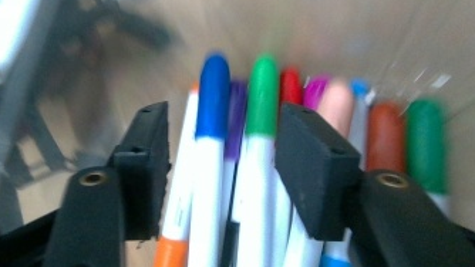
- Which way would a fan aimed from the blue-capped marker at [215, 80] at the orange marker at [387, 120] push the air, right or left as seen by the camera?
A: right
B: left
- A
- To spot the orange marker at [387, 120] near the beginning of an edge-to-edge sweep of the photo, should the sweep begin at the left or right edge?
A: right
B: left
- A
